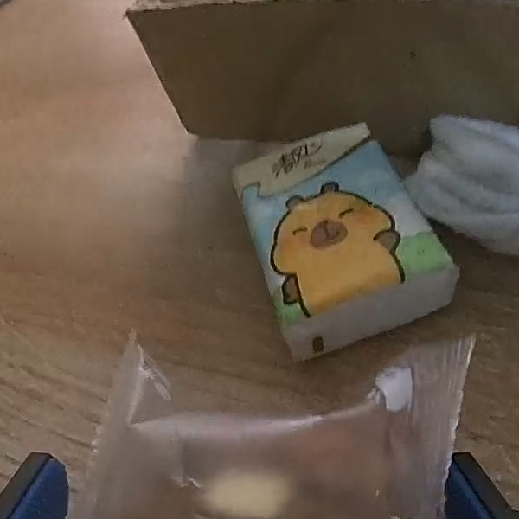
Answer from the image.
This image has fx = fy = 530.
1. Width across the cartoon animal, please. (Unit: m)
0.034 meters
2. Give the depth of the cartoon animal relative to the camera. (Unit: m)
0.136 meters
3. Estimate the camera's range to the cardboard box at (245, 66). (Unit: m)
0.161 meters
